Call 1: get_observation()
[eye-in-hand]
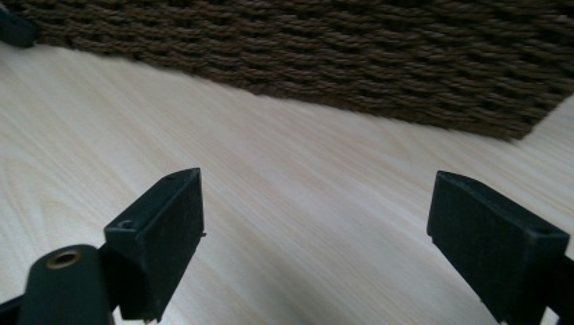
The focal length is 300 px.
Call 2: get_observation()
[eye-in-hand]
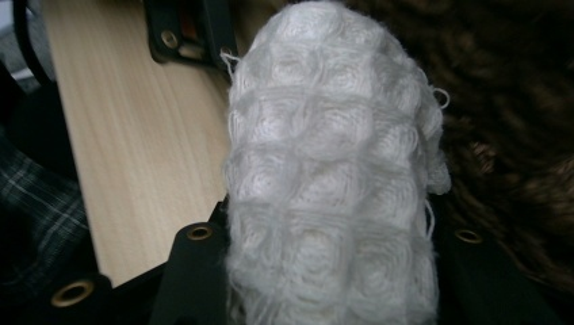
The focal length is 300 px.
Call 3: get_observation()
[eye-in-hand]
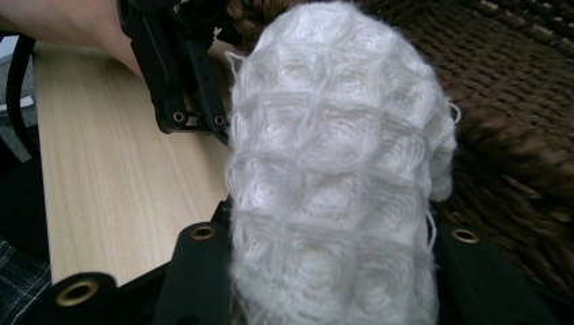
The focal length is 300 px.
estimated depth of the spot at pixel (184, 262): 0.064 m.
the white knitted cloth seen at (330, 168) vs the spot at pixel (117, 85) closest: The white knitted cloth seen at (330, 168).
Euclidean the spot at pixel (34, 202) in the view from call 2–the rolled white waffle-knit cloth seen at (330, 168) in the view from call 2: 0.229 m.
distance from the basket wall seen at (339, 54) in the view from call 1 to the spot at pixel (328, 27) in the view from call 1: 0.017 m.
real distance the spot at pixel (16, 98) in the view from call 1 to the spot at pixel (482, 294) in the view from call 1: 0.284 m.
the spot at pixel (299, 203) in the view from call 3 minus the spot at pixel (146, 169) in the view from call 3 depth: -0.134 m.
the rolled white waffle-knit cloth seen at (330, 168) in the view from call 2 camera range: 0.064 m.
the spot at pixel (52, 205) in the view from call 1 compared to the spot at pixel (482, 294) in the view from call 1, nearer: The spot at pixel (482, 294) in the view from call 1.
